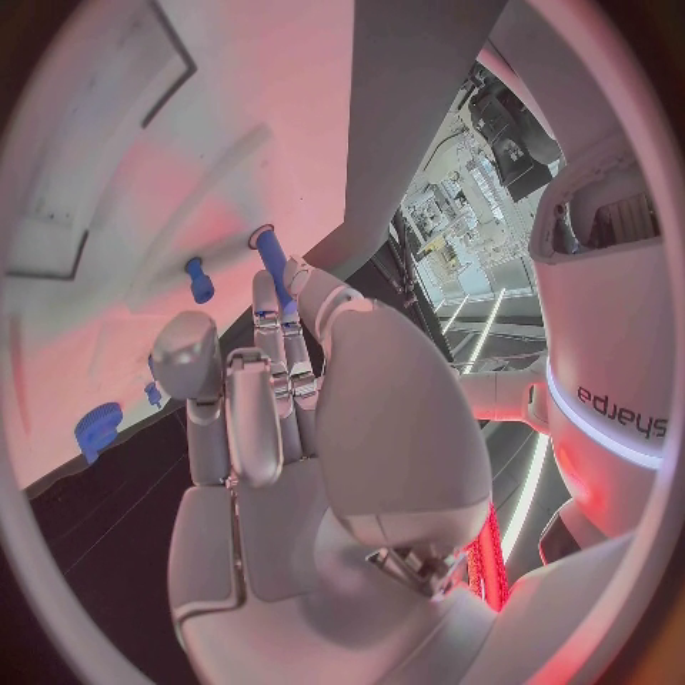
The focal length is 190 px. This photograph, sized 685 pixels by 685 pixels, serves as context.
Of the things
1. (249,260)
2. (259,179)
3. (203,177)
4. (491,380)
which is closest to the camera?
(203,177)

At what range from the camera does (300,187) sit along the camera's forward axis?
4.79 inches

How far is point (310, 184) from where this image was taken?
12.7cm

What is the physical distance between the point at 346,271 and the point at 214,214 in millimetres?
476

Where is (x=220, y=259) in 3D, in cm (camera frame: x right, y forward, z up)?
(-8.1, 11.6, 4.7)

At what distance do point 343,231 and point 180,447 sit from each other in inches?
34.54

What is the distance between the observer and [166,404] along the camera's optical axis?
0.27m

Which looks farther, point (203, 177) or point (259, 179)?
point (259, 179)

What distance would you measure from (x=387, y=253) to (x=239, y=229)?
0.69 m

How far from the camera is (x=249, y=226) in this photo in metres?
0.11

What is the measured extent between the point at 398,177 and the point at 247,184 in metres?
0.22

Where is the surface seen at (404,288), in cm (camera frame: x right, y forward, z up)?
(25.4, 67.8, 15.8)

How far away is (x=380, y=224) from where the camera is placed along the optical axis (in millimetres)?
371

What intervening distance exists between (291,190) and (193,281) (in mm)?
81

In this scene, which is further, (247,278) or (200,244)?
(247,278)

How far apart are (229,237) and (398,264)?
27.42 inches

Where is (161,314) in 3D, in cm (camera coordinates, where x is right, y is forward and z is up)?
(-12.6, 10.6, 1.6)

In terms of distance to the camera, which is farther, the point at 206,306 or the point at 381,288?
the point at 381,288

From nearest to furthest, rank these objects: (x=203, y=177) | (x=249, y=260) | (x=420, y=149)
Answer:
(x=203, y=177), (x=249, y=260), (x=420, y=149)

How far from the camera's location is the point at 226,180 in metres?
0.07

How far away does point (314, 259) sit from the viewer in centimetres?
27.4

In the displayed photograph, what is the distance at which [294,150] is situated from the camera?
89 mm

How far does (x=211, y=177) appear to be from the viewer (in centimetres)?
6.6
